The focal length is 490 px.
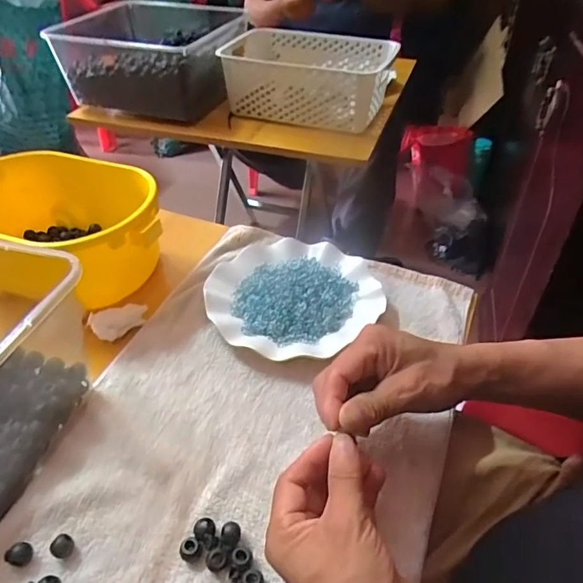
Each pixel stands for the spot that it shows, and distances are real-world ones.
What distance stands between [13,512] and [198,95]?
74.4 cm

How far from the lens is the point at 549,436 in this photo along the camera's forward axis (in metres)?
0.47

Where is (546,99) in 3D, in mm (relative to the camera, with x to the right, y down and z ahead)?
(427, -321, 822)

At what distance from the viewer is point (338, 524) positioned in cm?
28.5

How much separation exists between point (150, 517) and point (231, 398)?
0.389 ft

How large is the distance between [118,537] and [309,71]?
755mm

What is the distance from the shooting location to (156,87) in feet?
2.91

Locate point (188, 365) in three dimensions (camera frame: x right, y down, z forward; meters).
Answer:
(-0.101, 0.073, 0.478)

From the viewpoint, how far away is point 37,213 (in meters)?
0.63

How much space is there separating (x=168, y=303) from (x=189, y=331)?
0.123 feet

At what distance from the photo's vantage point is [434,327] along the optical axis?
1.675 ft

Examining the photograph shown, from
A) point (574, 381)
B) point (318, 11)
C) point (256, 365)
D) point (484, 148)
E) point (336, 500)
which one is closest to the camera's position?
point (336, 500)

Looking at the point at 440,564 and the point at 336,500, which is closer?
the point at 336,500

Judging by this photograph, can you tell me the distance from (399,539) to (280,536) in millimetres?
94

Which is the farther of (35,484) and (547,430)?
(547,430)

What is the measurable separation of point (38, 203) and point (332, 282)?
1.274 feet

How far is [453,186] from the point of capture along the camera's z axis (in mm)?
1525

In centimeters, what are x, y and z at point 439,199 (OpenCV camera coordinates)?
(46.2, -28.5, 152.9)

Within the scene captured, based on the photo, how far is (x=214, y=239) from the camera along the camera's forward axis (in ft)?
2.28

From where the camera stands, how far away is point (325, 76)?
2.726 ft

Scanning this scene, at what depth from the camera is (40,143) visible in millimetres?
1532

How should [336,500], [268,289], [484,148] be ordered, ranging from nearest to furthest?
[336,500]
[268,289]
[484,148]

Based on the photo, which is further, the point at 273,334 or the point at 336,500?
the point at 273,334
